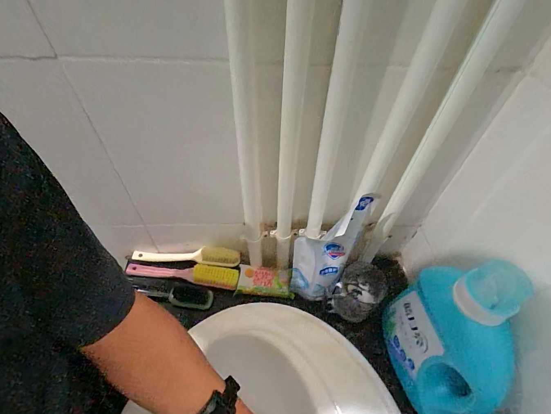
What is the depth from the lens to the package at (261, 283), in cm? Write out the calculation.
Edge pixels: (236, 288), (294, 295)
Physical size parallel to the image plane ~ 11.6 cm
Size in the image = sqrt((294 - 236)**2 + (295 - 288)**2) = 58 px
Focal length ~ 290 px
Depth = focal length * physical size / size in the image = 290 * 11.6 / 58 = 58.0 cm
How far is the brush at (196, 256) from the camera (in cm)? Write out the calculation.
Edge pixels: (134, 251), (240, 258)
Physical size parallel to the image plane ~ 22.2 cm
Size in the image = sqrt((240 - 134)**2 + (258 - 251)**2) = 106 px
Depth = focal length * physical size / size in the image = 290 * 22.2 / 106 = 60.7 cm
